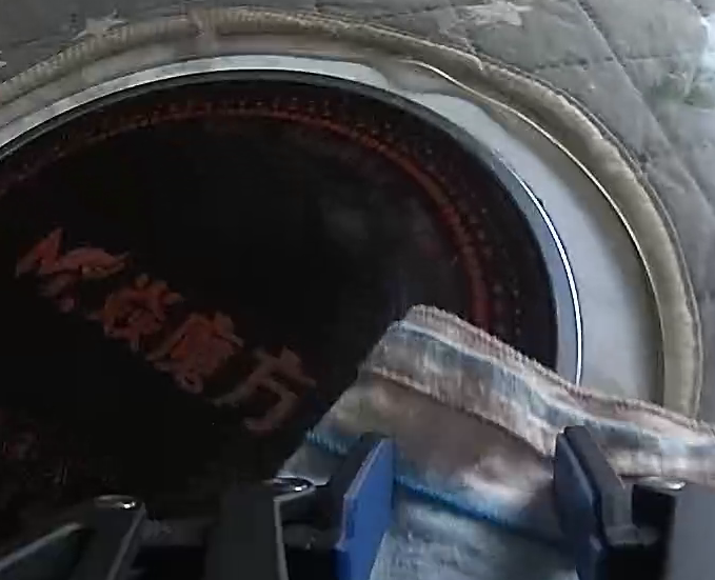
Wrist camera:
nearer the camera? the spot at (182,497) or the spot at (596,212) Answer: The spot at (182,497).
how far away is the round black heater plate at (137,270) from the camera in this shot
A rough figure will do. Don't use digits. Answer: Twenty-four centimetres.
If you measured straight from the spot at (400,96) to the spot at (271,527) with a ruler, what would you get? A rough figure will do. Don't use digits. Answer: Twenty-one centimetres.
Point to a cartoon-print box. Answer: Cartoon-print box not visible.
